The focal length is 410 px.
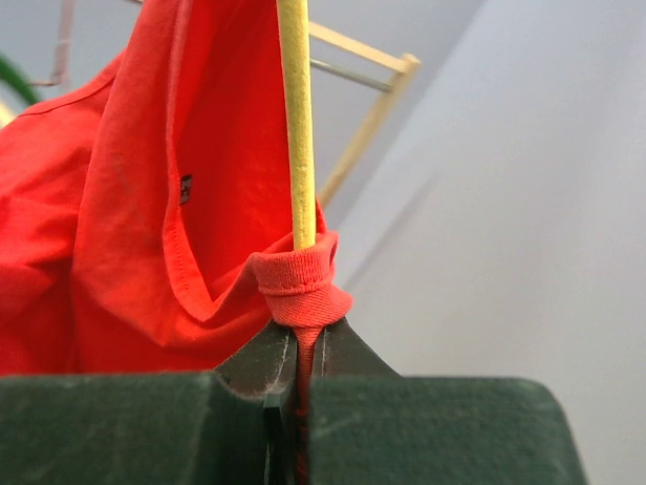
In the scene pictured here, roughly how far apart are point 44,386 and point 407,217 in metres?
0.68

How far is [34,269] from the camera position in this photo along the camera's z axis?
0.612ft

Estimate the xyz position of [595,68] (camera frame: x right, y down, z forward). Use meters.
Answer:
(0.302, -0.192, 0.447)

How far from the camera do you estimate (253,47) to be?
18.3 centimetres

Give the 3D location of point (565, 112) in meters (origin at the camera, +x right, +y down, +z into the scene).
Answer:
(0.280, -0.149, 0.466)

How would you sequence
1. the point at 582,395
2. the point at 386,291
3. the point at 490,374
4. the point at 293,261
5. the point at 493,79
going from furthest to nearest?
the point at 386,291
the point at 493,79
the point at 490,374
the point at 582,395
the point at 293,261

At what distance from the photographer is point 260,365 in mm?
81

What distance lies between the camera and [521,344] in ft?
1.43

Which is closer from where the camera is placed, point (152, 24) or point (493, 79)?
point (152, 24)

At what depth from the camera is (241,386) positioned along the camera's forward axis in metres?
0.07

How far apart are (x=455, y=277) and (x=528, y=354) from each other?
5.91 inches

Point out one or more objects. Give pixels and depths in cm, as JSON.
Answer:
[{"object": "wooden rack", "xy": [370, 118], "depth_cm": 56.6}]

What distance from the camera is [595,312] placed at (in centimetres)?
37.7

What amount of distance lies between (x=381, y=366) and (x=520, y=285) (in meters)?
0.43

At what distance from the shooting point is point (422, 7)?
2.216 ft

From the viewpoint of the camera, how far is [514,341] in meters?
0.45

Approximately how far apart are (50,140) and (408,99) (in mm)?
647

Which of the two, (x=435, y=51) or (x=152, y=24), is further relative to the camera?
(x=435, y=51)
